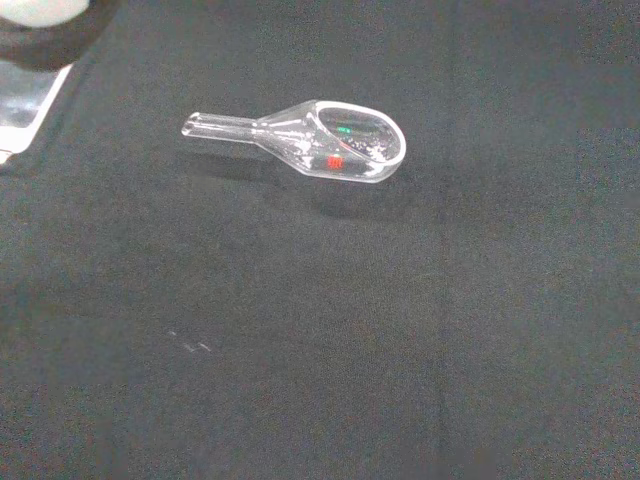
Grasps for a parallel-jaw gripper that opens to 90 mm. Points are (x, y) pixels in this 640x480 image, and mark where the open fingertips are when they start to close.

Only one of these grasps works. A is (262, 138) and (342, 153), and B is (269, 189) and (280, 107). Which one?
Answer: B

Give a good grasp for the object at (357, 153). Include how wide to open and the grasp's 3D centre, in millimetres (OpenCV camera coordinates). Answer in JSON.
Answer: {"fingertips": [[311, 204], [317, 96]], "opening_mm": 70, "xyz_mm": [-4, -47, 303]}

